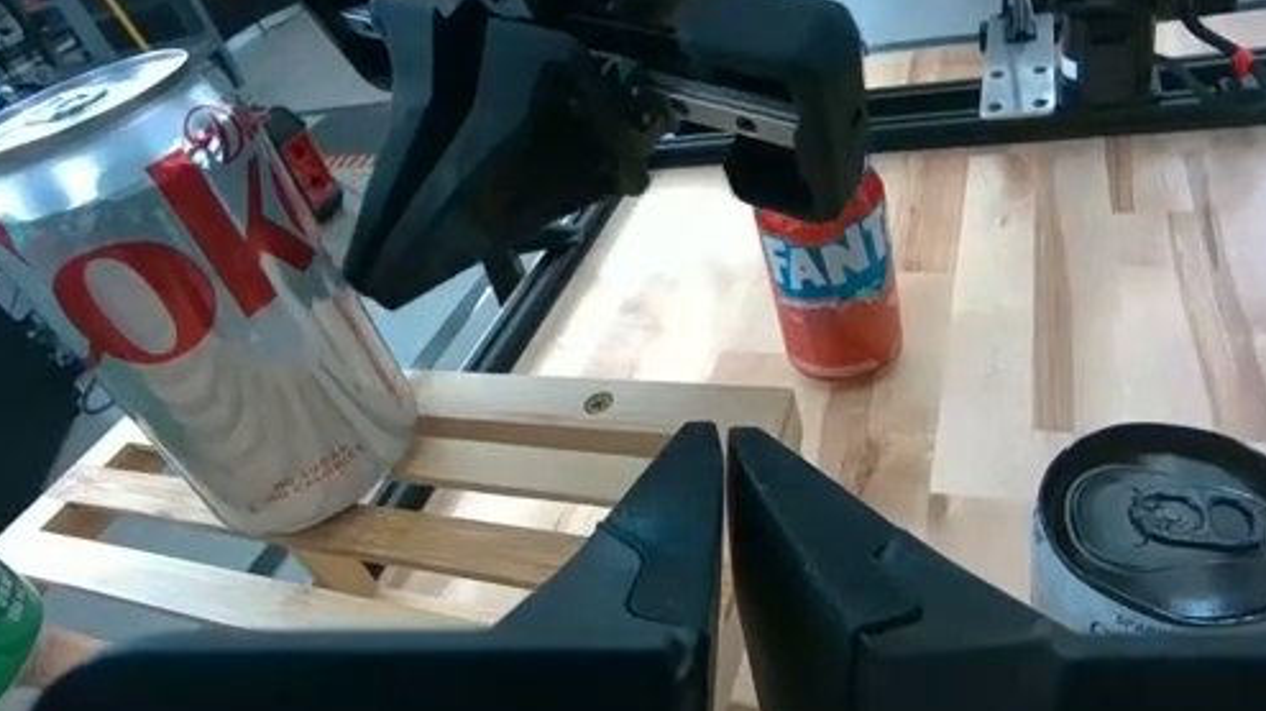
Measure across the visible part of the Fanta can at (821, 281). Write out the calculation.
Physical size ≈ 6.3 cm
Opposite edges: (772, 293), (894, 265)
Size in the image = √((894 − 772)² + (293 − 265)²) = 125 px
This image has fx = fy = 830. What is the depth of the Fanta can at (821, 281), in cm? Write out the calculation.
Distance from the camera = focal length × physical size / size in the image = 830 × 6.3 / 125 = 41.8 cm
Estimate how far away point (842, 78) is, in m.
0.18
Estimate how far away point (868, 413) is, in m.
0.44
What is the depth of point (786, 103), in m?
0.19
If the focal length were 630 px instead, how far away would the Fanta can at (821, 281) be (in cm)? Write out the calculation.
Distance from the camera = focal length × physical size / size in the image = 630 × 6.3 / 125 = 31.8 cm
